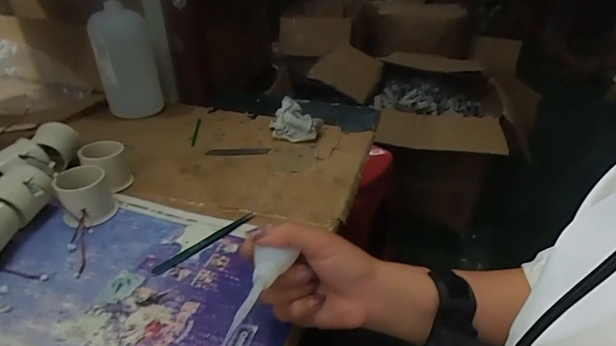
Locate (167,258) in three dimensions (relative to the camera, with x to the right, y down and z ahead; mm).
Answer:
(-146, 89, 391)

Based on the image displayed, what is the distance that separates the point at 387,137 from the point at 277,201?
82.9cm

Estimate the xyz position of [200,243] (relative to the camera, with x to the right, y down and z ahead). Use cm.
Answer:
(-11.5, 7.5, 40.5)

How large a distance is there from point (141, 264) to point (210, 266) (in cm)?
6.9

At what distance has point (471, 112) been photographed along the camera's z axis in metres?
1.747

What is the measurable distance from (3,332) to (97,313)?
70 millimetres

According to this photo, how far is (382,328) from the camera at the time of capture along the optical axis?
0.305 meters

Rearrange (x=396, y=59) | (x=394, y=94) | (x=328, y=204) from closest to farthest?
(x=328, y=204) → (x=394, y=94) → (x=396, y=59)

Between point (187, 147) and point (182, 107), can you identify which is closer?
point (187, 147)

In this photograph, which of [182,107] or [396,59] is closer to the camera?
[182,107]

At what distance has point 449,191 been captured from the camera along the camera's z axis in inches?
59.73

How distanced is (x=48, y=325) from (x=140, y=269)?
84mm

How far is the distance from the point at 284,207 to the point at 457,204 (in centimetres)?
124.7

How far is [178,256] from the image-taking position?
392mm

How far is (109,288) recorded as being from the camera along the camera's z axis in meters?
0.355

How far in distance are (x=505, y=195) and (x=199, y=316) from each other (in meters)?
1.567

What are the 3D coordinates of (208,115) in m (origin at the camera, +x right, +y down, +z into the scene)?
(-0.186, -0.108, 0.707)

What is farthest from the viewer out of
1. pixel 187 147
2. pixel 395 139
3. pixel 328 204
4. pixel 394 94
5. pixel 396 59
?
pixel 396 59

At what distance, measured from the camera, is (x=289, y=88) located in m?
1.237

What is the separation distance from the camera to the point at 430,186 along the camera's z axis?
148.0 cm

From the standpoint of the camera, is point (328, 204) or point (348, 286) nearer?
point (348, 286)

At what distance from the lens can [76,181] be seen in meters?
0.414

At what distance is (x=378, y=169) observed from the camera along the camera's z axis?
3.525 ft
